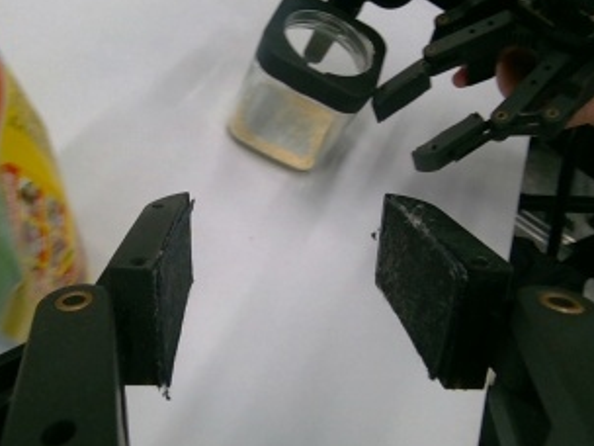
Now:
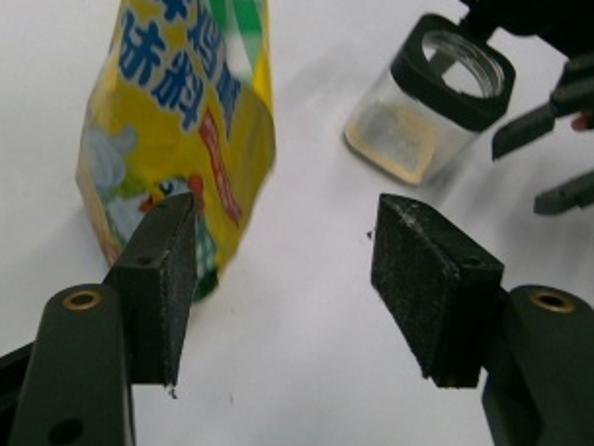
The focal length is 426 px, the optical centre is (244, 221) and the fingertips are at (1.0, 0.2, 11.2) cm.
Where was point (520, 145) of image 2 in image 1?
[403, 105]
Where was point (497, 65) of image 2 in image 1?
[366, 40]
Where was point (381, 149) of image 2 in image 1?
[270, 137]
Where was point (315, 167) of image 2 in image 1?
[197, 164]
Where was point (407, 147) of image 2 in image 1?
[297, 132]
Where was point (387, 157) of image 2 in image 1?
[276, 145]
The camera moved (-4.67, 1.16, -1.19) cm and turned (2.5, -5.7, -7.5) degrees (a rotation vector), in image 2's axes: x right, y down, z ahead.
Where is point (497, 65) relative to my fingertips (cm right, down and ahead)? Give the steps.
Same point in image 1: (366, 40)
Lens distortion: small
With the camera's turn undone = (366, 40) rotated by (-2.5, 5.7, 7.5) degrees = (433, 76)
Shift in x = 433 - 497 = -64 px
Pixels from centre = 433 - 244 = 189 px
Depth = (focal length × move right - pixels from centre × move ahead) / shift = (426 × (-4.67) - 189 × (-1.19)) / (-64) = (-1989.42 - (-224.91)) / (-64) = -1764.51 / (-64) = 27.6 cm
Right of the camera ≈ 16.6 cm
Down from the camera ≈ -10.2 cm
Offset = (right, down, depth) - fingertips = (16.6, -10.2, 27.6) - (1.0, 0.2, 11.2) = (15.6, -10.4, 16.4) cm
Between the fingers? no
